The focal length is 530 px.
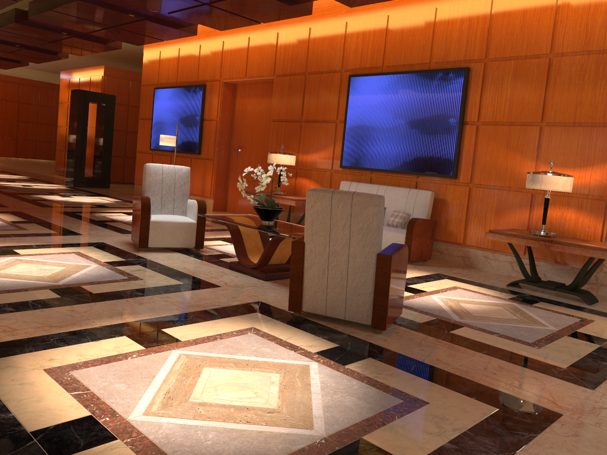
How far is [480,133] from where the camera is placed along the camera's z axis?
22.1 ft

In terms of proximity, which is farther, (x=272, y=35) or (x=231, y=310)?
(x=272, y=35)

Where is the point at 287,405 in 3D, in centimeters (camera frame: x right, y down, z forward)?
(-7, 92, 243)

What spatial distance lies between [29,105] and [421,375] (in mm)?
24504

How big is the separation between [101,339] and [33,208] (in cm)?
646

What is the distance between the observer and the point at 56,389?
2.36 metres

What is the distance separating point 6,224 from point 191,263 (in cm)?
302

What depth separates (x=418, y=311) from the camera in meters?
4.35

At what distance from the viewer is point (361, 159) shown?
26.2ft

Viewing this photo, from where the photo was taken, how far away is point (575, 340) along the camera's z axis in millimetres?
3942

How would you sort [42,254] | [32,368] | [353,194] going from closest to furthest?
1. [32,368]
2. [353,194]
3. [42,254]

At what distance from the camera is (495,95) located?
6.60 metres

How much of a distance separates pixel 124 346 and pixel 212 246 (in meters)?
3.59

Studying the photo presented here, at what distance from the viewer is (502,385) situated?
2.92 m

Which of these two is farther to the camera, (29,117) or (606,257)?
(29,117)

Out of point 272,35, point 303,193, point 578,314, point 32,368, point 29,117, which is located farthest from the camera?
point 29,117

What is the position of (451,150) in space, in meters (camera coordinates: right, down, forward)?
(1.97, -0.75, 6.95)

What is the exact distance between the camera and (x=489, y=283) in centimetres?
587

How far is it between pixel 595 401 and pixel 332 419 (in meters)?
1.52

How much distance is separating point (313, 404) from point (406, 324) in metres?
1.63

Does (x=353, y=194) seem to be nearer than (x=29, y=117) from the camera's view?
Yes

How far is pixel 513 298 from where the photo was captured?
17.1 ft

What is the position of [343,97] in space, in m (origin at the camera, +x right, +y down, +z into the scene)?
(0.63, -1.73, 8.32)
